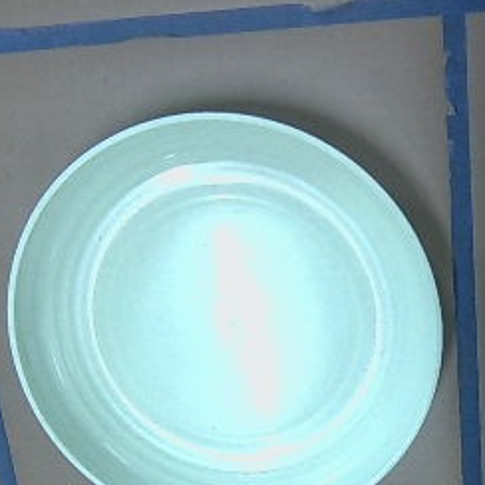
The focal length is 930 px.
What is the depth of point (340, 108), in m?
0.407
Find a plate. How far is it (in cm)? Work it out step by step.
Position in the image: (225, 328)
Endpoints: (69, 167), (379, 478)
Apparent size = √((379 - 69)² + (478 - 167)²) = 439 px
Actual size ≈ 19.6 cm
Distance from the camera = focal length × actual size / apparent size = 930 × 19.6 / 439 = 41.5 cm
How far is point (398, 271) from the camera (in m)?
0.412
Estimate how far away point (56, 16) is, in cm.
40.3
